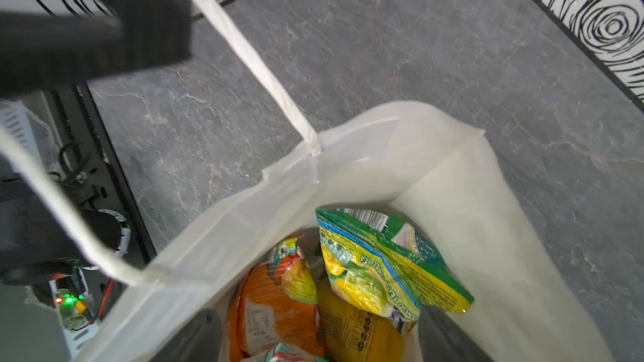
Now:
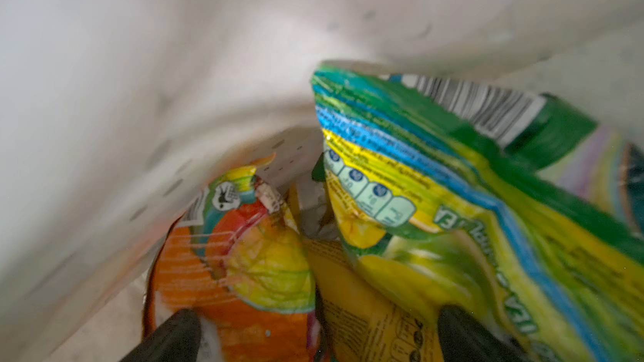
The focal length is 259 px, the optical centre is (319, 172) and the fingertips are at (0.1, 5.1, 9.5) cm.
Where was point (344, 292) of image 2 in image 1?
[330, 306]
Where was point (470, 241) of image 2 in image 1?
[374, 270]
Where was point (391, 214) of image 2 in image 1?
[344, 257]
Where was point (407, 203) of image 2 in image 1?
[349, 252]
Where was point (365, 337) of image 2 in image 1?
[340, 327]
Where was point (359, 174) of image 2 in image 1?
[331, 241]
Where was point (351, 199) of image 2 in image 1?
[330, 252]
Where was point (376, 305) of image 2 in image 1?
[345, 311]
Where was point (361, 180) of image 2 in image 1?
[332, 243]
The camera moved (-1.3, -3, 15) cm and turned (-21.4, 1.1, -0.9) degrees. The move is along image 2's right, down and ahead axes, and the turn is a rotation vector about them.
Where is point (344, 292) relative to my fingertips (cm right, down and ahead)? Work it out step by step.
In image 1: (330, 306)
Lens distortion: small, but non-square pixels can throw off triangulation
Estimated depth ≈ 11.8 cm
Right of the camera ≈ 1.1 cm
Down from the camera ≈ 5.1 cm
Offset = (right, down, depth) - fingertips = (1.1, 5.1, 11.8) - (0.1, 5.1, 9.5) = (1.0, 0.0, 2.3) cm
Between the fingers? no
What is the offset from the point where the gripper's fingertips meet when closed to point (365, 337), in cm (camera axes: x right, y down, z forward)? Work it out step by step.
In image 1: (340, 327)
Lens distortion: small, but non-square pixels can throw off triangulation
Estimated depth ≈ 11.4 cm
Right of the camera ≈ 2.1 cm
Down from the camera ≈ 6.8 cm
Offset = (right, down, depth) - fingertips = (2.1, 6.8, 11.4) - (0.1, 5.1, 9.5) = (2.0, 1.7, 1.9) cm
Between the fingers? no
